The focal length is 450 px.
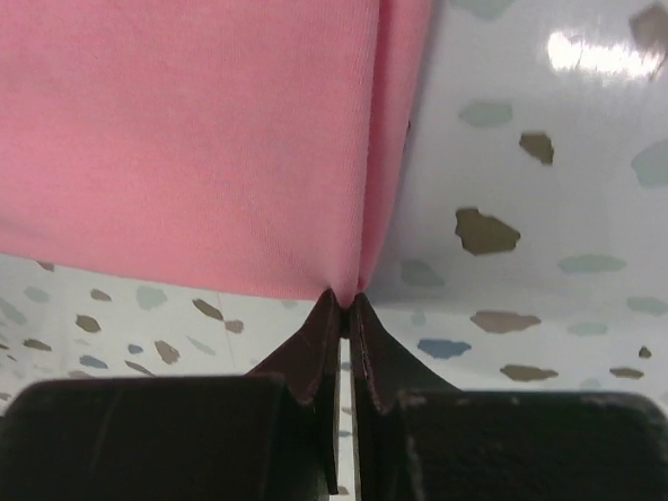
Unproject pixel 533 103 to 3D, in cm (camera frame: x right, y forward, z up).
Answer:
(4.3, 9.3, 3.2)

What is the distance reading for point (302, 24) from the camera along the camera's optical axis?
0.090 m

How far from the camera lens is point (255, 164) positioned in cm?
11.6

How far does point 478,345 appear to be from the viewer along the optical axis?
0.155m

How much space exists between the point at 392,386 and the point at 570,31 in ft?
0.243

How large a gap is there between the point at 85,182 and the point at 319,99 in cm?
7.9

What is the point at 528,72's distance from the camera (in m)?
0.089

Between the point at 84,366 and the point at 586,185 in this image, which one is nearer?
the point at 586,185

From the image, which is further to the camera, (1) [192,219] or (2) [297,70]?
(1) [192,219]

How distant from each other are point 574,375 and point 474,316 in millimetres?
46

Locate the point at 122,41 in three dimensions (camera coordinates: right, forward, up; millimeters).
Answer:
(-48, 101, 47)

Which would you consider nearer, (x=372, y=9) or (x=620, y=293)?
(x=372, y=9)

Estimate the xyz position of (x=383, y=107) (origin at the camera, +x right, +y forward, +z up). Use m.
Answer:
(0.011, 0.098, 0.032)

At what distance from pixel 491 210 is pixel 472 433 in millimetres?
92

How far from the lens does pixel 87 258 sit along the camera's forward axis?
161mm

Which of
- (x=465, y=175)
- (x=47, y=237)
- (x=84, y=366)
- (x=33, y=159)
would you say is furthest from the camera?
(x=84, y=366)

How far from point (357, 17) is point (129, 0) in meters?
0.050

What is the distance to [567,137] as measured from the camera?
3.79 inches

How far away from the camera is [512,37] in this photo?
85 millimetres

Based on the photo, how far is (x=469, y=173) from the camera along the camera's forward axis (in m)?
0.108

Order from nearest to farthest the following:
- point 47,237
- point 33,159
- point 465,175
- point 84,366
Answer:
point 465,175, point 33,159, point 47,237, point 84,366

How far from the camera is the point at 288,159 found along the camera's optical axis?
0.112 metres

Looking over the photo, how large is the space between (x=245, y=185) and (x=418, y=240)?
0.051 metres
